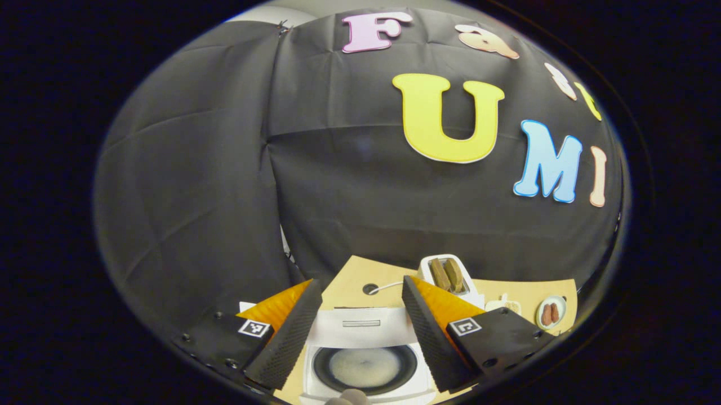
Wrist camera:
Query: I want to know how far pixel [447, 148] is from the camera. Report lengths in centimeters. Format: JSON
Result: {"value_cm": 44.6}
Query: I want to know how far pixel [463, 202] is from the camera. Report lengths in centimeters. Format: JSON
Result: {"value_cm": 50.4}
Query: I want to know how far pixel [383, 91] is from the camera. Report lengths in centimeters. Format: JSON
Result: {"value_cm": 42.4}
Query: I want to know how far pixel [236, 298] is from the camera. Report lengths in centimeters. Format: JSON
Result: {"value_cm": 52.8}
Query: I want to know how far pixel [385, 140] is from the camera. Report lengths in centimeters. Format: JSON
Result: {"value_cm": 49.4}
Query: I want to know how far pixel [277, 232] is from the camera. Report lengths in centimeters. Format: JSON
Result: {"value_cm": 75.4}
